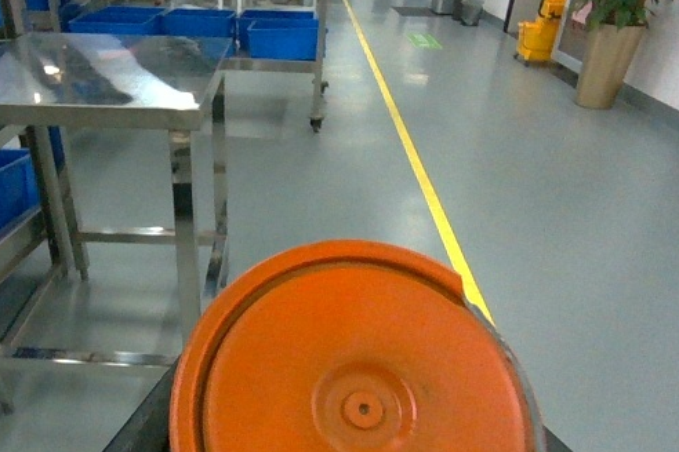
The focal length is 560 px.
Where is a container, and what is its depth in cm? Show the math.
Position in the image: (352, 409)
Opposite edges: (171, 399), (533, 399)
Size in pixels = 533 - 171 = 362 px
True size ≈ 4.6 cm
Depth = focal length * true size / size in pixels = 560 * 4.6 / 362 = 7.1 cm
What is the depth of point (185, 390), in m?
0.07
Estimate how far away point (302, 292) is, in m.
0.07
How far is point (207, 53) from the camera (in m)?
1.29
